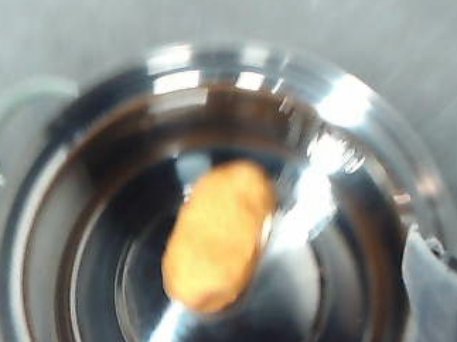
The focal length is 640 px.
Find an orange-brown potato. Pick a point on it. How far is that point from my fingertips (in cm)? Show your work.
Where the fingertips would meet: at (205, 250), depth ≈ 13.4 cm
Orange-brown potato: at (212, 250), depth ≈ 34.9 cm
Ahead = object depth - fingertip depth = 34.9 - 13.4 = 21.5 cm
Right of the fingertips ≈ 0.4 cm
Down from the fingertips ≈ 4.2 cm
Total distance = √(ahead² + right² + down²) = √(21.5² + 0.4² + 4.2²) = 21.9 cm
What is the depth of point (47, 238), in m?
0.349
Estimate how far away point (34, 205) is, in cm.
34.0
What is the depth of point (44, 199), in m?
0.344
